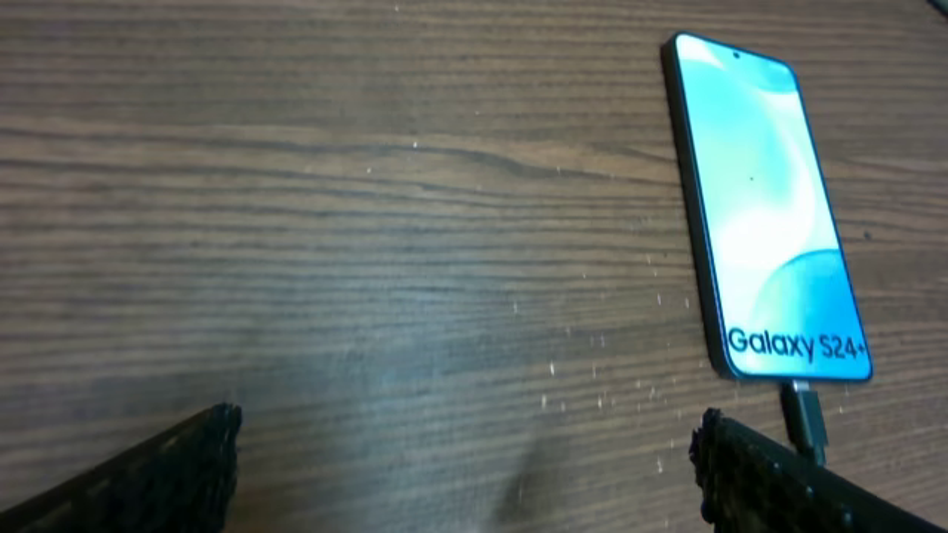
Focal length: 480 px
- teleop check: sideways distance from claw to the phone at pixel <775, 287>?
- Relative to the jaws, the side-to-side position of the phone at pixel <775, 287> is 11.9 cm to the right.
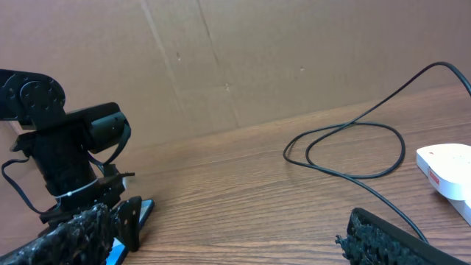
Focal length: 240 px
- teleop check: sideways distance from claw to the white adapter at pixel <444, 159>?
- Relative to the jaws, the side-to-side position of the white adapter at pixel <444, 159> is 25.3 cm to the right.
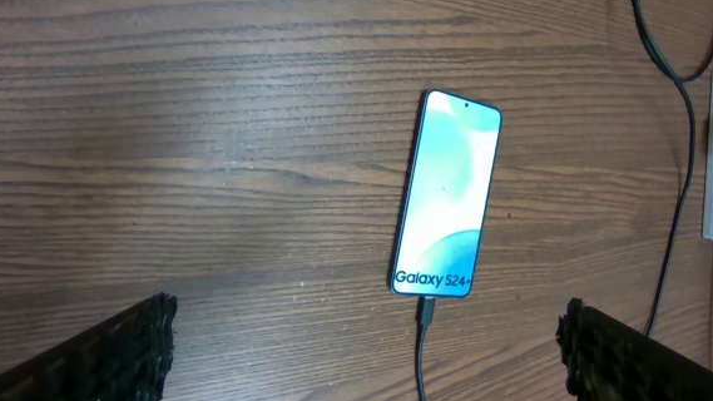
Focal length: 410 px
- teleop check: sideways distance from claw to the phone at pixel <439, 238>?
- Relative to the jaws, the side-to-side position of the phone at pixel <439, 238> is 5.1 cm to the right.
